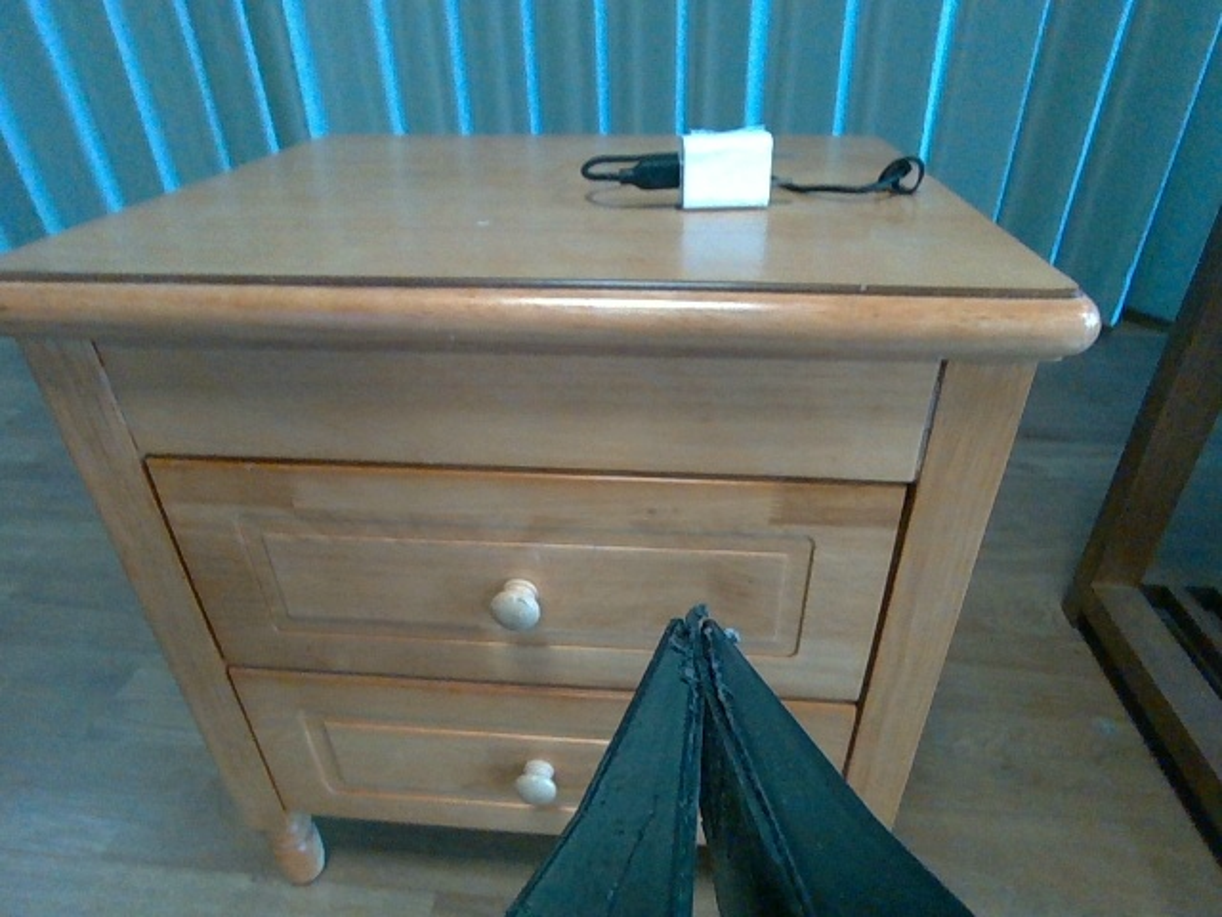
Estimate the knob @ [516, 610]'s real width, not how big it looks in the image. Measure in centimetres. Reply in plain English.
The width across the knob @ [516, 610] works out to 2.4 cm.
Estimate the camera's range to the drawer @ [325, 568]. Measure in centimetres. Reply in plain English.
The z-distance from the camera to the drawer @ [325, 568] is 40.6 cm.
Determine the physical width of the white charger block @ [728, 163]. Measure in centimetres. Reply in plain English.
The estimated width of the white charger block @ [728, 163] is 4.7 cm.
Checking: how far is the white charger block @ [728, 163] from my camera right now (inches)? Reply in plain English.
Along the camera's viewing axis, the white charger block @ [728, 163] is 15.5 in out.
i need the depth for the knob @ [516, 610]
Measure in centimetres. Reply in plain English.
The range from the camera to the knob @ [516, 610] is 38.4 cm.
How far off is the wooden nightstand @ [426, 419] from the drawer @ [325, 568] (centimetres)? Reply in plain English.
Measured point to point, the drawer @ [325, 568] and the wooden nightstand @ [426, 419] are 11.9 cm apart.
